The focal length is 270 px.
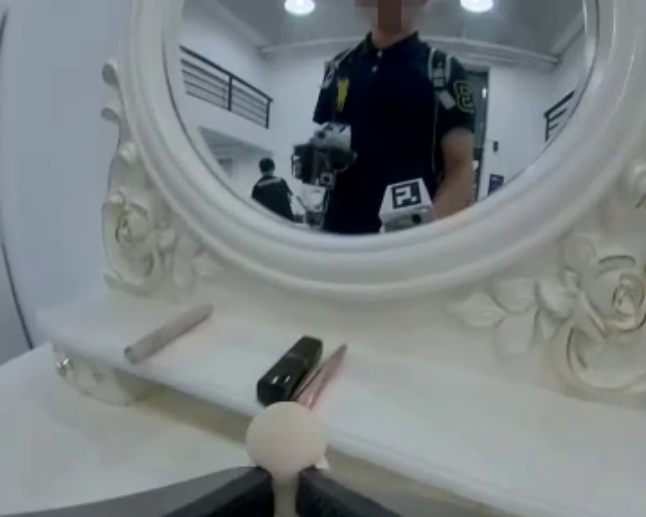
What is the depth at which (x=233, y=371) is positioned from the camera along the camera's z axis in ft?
0.615

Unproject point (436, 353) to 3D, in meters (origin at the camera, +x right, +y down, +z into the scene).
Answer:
(0.104, 0.081, 0.228)

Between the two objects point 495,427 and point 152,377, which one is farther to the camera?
point 152,377

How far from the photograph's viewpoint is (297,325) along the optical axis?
269mm

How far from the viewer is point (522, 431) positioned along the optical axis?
14.6 cm

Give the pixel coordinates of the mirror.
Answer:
(389, 65)

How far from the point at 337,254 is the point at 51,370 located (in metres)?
0.434

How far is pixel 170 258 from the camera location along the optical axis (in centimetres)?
30.8

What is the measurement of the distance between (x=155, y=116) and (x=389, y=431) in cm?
37.8

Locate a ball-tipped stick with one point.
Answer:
(287, 438)

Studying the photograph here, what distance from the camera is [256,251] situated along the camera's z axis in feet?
0.821

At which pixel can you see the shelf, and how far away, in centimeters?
(461, 427), 15.0 centimeters

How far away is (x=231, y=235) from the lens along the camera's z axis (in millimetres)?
257

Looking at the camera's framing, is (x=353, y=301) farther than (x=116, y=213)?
No

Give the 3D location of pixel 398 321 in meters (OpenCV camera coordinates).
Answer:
(0.068, 0.054, 0.237)

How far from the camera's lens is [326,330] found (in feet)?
0.853

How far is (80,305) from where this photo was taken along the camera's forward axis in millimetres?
282

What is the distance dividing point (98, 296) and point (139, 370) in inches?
9.09

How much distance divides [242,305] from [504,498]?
0.922 ft
